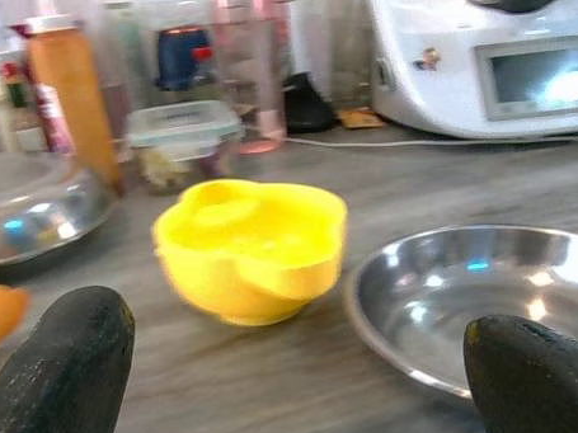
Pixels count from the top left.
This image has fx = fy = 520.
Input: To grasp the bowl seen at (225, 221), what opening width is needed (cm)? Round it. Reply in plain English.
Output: The breadth of the bowl seen at (225, 221) is about 10 cm.
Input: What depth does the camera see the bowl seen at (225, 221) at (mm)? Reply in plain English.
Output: The depth of the bowl seen at (225, 221) is 326 mm.
